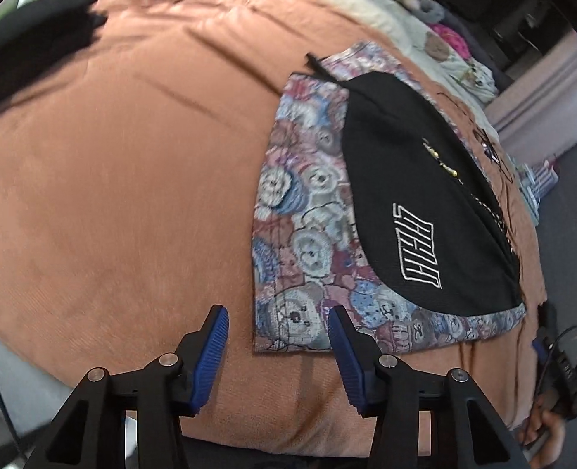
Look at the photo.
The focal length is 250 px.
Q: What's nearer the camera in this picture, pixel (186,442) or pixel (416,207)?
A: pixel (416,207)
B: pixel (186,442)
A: B
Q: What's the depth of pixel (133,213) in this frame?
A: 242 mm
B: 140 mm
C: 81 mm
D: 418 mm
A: B
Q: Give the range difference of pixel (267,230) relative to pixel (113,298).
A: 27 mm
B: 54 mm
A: B
